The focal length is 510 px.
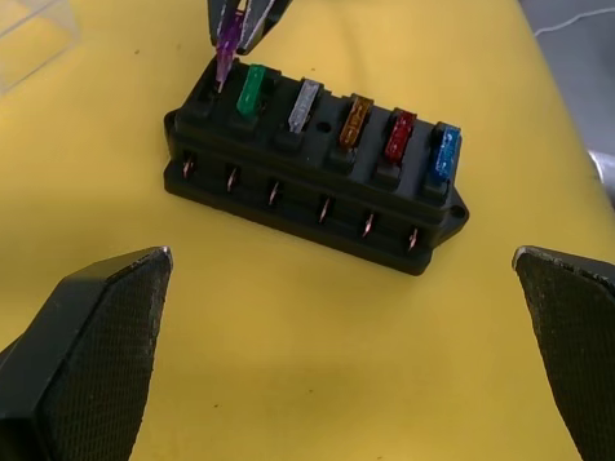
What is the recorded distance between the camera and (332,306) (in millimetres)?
164

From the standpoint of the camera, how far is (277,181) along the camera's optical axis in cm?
16.7

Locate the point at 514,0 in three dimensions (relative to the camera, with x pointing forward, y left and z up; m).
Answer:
(0.268, -0.110, 0.122)

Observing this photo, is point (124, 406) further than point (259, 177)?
No

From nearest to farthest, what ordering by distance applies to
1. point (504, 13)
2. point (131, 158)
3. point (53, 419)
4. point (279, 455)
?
point (53, 419)
point (279, 455)
point (131, 158)
point (504, 13)

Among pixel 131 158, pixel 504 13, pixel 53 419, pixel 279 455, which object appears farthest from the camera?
pixel 504 13

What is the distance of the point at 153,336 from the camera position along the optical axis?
92 millimetres

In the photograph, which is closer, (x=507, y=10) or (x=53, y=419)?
(x=53, y=419)

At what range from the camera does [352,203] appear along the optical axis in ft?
0.535

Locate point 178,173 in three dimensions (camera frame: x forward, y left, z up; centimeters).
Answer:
(17.2, 4.4, 2.0)

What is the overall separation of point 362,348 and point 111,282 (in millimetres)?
97

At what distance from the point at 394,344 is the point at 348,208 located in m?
0.045

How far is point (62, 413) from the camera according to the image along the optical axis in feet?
0.195

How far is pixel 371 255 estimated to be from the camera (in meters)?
0.171

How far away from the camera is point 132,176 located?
0.178 meters

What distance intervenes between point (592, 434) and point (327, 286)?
0.098m

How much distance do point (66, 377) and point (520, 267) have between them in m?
0.084

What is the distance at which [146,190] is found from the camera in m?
0.176

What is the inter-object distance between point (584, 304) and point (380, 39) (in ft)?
0.592

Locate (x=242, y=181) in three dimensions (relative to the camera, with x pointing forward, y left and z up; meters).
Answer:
(0.171, 0.022, 0.017)

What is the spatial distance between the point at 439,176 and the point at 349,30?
0.107 meters

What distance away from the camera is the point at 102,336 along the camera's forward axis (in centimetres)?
7.0

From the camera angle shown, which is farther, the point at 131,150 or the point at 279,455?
the point at 131,150
